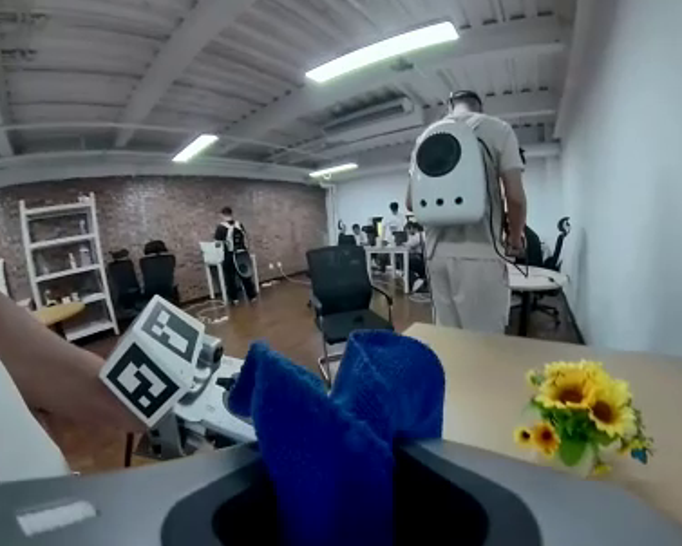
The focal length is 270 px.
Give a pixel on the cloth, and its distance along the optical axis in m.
(333, 481), 0.07 m
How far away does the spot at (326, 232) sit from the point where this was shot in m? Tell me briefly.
Around 6.83 m.
